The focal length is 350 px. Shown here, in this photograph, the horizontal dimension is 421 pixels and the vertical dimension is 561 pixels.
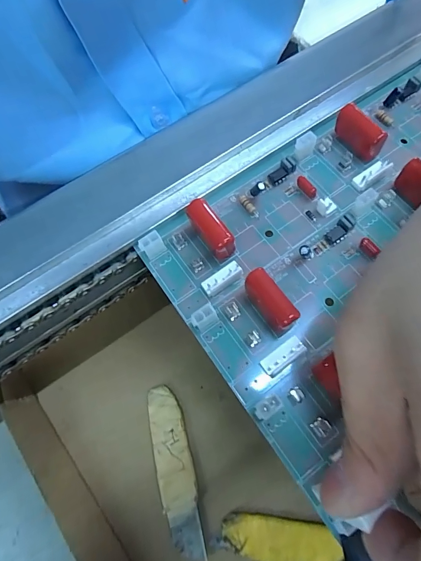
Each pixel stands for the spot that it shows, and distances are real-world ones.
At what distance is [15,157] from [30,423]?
0.529 feet

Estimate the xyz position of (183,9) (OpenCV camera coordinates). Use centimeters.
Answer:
(-1.4, -13.9, 17.4)

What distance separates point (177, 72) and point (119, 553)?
0.275 m

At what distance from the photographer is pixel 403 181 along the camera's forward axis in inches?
6.49

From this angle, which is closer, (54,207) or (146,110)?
(54,207)

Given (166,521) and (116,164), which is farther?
(166,521)

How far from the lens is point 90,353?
0.278 meters

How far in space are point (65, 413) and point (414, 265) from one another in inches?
9.43

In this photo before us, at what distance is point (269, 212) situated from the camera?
0.175 metres

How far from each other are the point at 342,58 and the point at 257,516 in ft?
0.903

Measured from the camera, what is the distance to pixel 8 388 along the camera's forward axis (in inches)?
9.04

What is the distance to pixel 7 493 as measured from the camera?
23.6cm

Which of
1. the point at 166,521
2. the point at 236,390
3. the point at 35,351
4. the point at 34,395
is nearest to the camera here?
the point at 236,390

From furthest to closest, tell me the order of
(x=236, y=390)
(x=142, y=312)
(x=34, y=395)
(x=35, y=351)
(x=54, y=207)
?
(x=142, y=312) → (x=34, y=395) → (x=35, y=351) → (x=54, y=207) → (x=236, y=390)

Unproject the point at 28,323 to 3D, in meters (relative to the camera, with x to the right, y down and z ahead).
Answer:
(-0.085, 0.020, 0.168)

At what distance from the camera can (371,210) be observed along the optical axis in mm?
169

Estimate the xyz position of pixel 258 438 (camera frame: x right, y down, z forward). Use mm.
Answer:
(32, 102, 229)

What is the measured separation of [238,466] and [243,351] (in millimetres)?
114

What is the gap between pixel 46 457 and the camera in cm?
22.0

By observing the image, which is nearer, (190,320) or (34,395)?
(190,320)

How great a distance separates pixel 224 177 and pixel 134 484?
0.636 ft

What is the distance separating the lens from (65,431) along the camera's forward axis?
0.240m

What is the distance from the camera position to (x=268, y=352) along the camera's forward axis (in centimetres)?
15.0
